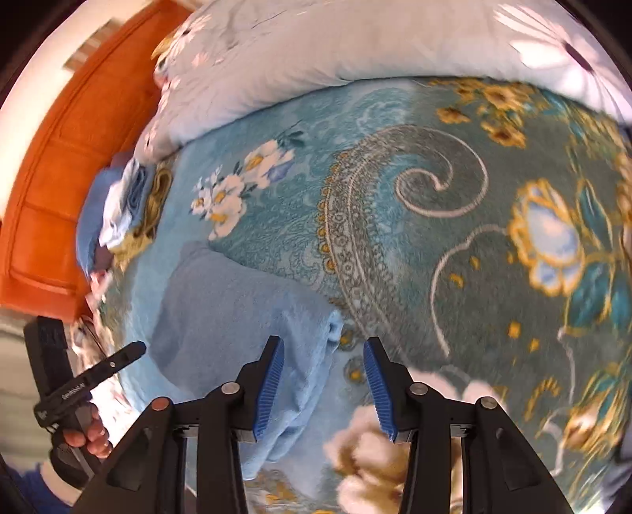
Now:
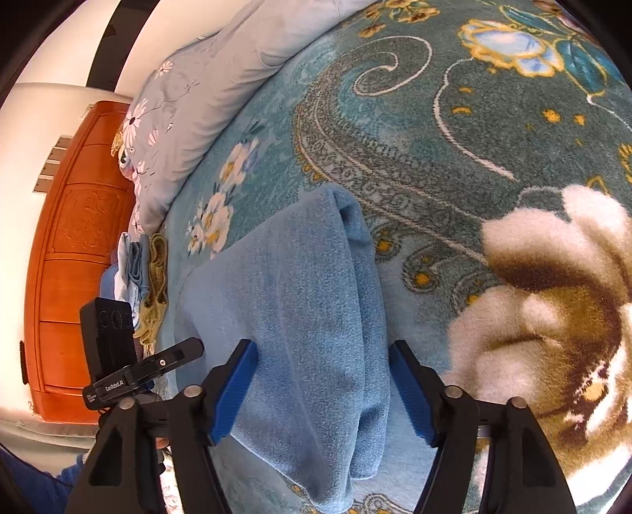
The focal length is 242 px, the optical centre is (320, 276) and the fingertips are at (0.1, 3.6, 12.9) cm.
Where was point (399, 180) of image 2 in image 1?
[378, 303]
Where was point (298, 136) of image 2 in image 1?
[328, 189]
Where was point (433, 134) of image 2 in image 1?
[423, 286]
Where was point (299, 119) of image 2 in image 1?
[337, 170]
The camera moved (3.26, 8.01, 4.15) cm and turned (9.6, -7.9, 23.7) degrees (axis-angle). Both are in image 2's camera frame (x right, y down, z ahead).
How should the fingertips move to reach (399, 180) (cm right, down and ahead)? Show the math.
Same point in image 1: (378, 303)
Lens distortion: small
Corrected for the turn = (378, 303) rotated by (-9.6, 7.9, -23.7) degrees = (431, 311)
Disparity in y = 311 - 180 = 131 px
Pixels from centre = 311 - 276 = 35 px
Depth = (focal length * move down - pixels from centre * move ahead) / disparity = (242 * 8.01 - 35 * 4.15) / 131 = (1938.42 - 145.25) / 131 = 1793.17 / 131 = 13.7 cm
Right of the camera: about 4.9 cm
Down from the camera: about -6.0 cm
Offset = (right, down, depth) - fingertips = (4.9, -6.0, 13.7) - (0.1, 3.6, 12.9) = (4.8, -9.6, 0.8) cm
Between the fingers? no
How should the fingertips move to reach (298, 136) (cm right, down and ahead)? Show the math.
Same point in image 1: (328, 189)
Lens distortion: too large to triangulate
Depth: about 19.6 cm
Right of the camera: about -2.1 cm
Down from the camera: about -13.0 cm
Offset = (right, down, depth) - fingertips = (-2.1, -13.0, 19.6) - (0.1, 3.6, 12.9) = (-2.2, -16.6, 6.7) cm
Between the fingers? no
